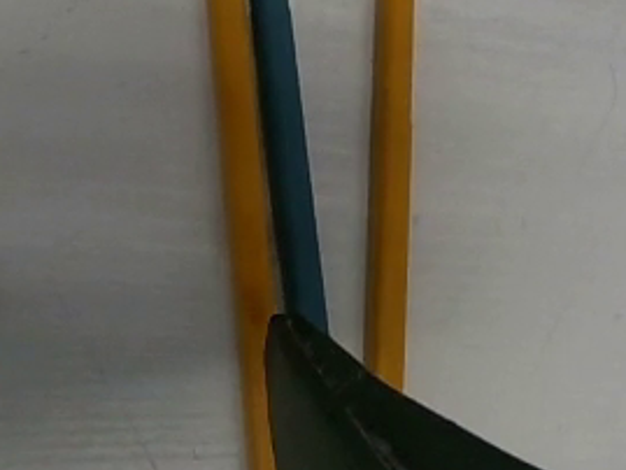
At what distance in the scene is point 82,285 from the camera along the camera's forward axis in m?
0.148

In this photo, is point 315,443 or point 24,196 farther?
point 24,196

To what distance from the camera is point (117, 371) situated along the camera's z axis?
0.156m

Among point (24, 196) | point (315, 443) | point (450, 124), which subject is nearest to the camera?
point (315, 443)

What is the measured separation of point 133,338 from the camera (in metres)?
0.155

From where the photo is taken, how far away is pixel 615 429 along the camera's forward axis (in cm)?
20.1

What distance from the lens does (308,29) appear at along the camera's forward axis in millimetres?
146

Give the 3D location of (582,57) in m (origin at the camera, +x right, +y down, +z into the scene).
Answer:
(0.046, -0.031, 0.166)

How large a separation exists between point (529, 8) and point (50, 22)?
3.13 inches

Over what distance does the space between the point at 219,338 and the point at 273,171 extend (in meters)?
0.032

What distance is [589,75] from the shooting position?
168 mm

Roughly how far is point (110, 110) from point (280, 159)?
29 millimetres

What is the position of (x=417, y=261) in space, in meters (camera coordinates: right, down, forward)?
(0.018, 0.005, 0.169)

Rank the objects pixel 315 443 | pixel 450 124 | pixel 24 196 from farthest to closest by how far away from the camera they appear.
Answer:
pixel 450 124 → pixel 24 196 → pixel 315 443

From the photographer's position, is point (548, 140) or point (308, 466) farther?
point (548, 140)

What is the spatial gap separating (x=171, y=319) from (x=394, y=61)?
0.187ft

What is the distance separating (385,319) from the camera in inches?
6.62

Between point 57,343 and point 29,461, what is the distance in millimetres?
24

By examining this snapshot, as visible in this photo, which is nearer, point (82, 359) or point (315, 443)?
point (315, 443)

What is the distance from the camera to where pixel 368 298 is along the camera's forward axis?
16.8cm

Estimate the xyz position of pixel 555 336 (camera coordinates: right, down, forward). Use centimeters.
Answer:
(4.6, 2.0, 18.7)

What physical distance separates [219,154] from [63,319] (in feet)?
0.125

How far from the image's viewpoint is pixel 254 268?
6.15 inches
